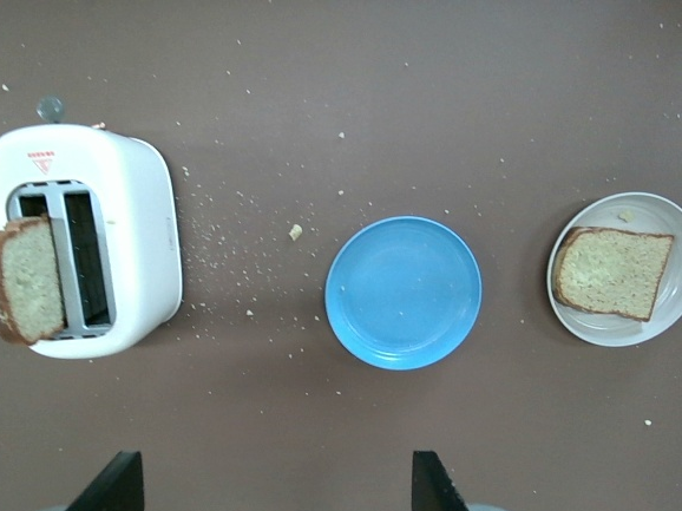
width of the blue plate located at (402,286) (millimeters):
199
